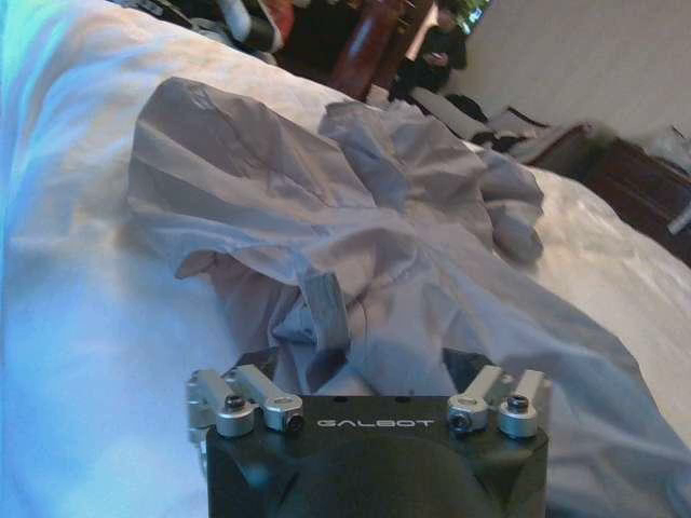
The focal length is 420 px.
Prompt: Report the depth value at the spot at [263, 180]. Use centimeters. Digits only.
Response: 45.0

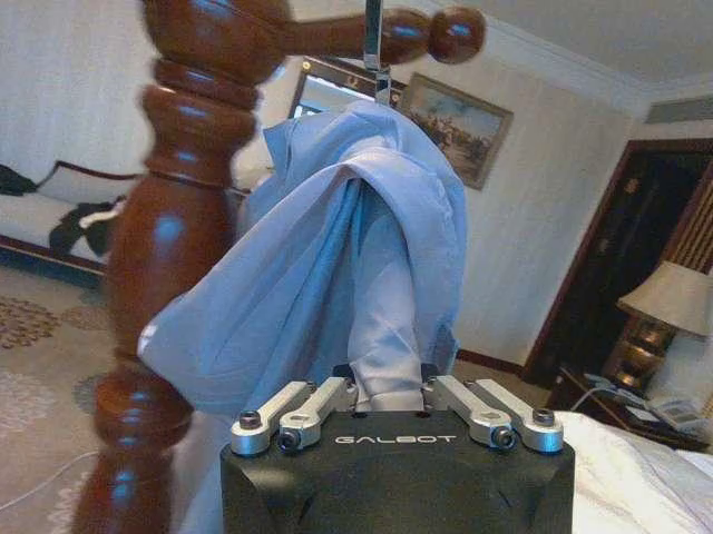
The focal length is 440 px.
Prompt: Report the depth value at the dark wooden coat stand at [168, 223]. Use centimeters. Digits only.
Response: 27.3

